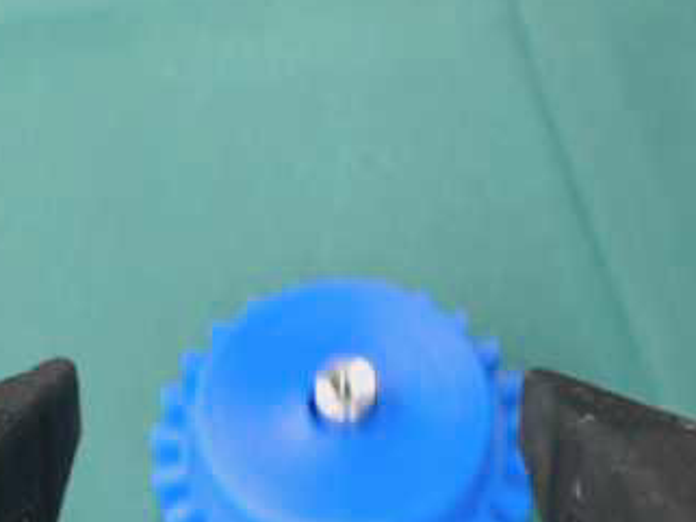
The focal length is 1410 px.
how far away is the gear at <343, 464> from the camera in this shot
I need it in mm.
266 millimeters.
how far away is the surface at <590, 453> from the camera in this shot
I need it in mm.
135 millimeters.
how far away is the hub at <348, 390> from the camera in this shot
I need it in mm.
272 millimeters.
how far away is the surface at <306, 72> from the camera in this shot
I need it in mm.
385 millimeters.
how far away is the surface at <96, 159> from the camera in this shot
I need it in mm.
369 millimeters.
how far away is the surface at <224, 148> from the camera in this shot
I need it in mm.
370 millimeters.
